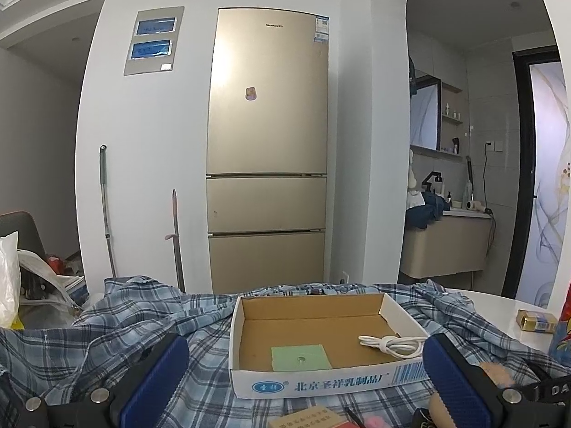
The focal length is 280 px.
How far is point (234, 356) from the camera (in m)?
0.287
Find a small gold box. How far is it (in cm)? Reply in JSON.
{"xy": [536, 321], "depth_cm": 37.4}
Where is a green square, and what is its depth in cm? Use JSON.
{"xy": [300, 357], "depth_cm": 33.8}
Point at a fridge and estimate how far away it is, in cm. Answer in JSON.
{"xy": [268, 150], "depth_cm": 112.5}
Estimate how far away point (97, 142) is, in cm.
127.5
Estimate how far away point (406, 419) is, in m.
0.238
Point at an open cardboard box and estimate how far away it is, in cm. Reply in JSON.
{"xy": [321, 377], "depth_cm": 26.3}
